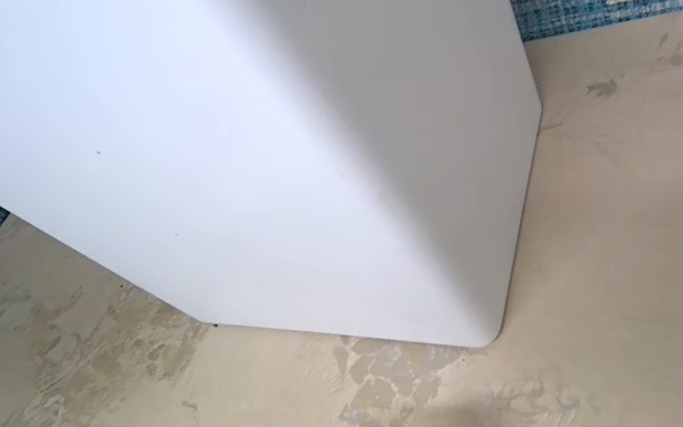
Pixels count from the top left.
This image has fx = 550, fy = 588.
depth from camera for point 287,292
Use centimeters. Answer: ~34.8 centimeters.
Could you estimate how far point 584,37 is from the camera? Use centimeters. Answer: ~42.6 centimeters.
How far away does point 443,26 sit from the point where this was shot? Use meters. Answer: ~0.262 meters.
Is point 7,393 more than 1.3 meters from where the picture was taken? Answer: No.
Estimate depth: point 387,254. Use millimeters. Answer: ~258 millimeters.
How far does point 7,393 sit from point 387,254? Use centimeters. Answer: ~46.2 centimeters.
